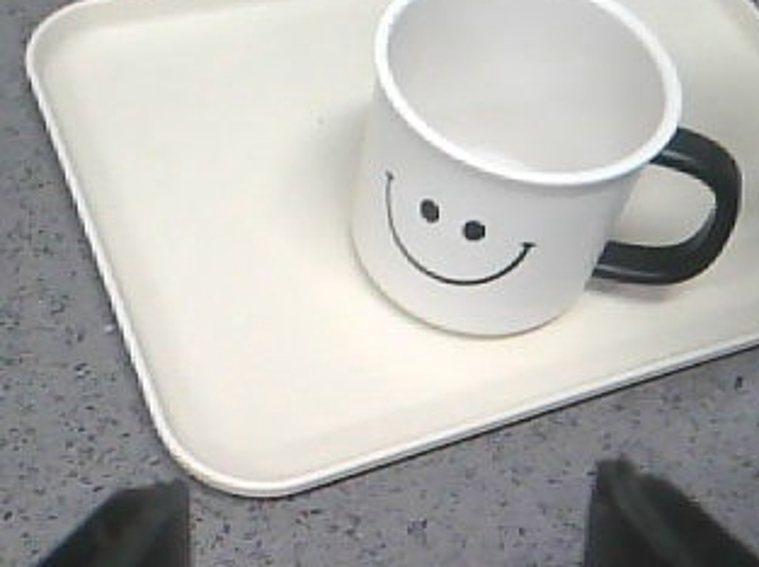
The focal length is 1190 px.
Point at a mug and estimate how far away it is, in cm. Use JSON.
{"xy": [524, 102], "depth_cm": 42.0}
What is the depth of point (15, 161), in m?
0.42
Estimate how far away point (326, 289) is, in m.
0.41
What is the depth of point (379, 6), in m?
0.50
